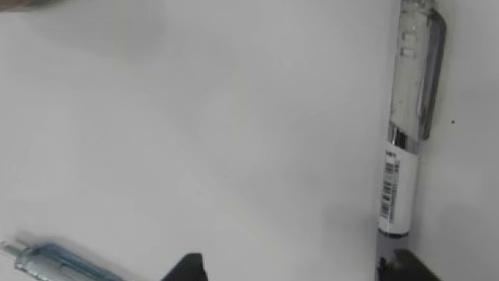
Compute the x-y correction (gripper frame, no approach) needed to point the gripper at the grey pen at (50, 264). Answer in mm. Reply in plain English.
The in-plane displacement from the gripper axis to the grey pen at (50, 264) amounts to 107 mm to the left and 60 mm down.
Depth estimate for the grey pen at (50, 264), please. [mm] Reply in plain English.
Measured from the camera, the grey pen at (50, 264) is 222 mm away.
